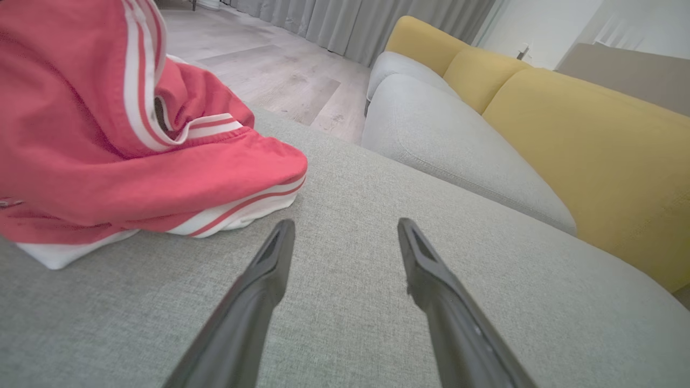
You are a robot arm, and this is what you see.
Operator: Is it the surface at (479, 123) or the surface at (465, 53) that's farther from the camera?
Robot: The surface at (465, 53).
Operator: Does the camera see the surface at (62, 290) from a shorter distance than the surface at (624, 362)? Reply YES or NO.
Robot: YES.
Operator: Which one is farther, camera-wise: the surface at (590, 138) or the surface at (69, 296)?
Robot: The surface at (590, 138).
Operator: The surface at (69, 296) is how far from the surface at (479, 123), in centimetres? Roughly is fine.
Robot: Approx. 120 cm.
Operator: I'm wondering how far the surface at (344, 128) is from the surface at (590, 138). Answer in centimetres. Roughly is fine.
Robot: Approx. 103 cm.
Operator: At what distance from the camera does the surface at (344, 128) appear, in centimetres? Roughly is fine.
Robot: Approx. 145 cm.
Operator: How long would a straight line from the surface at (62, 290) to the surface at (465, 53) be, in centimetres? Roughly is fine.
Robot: Approx. 268 cm.
